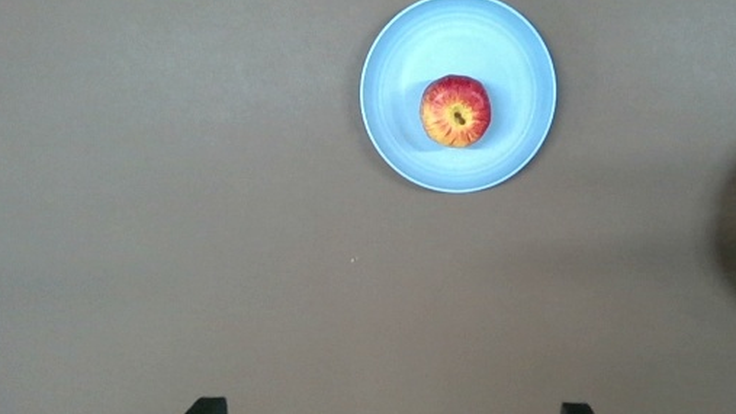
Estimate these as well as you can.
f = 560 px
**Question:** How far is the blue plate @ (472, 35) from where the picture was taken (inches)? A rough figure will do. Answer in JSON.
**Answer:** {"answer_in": 23}

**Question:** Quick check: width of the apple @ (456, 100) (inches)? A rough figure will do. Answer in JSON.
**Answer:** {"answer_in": 3}

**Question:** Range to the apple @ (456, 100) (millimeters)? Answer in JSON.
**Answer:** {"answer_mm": 530}

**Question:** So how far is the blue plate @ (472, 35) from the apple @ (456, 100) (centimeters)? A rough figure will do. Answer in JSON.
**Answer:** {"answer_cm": 9}

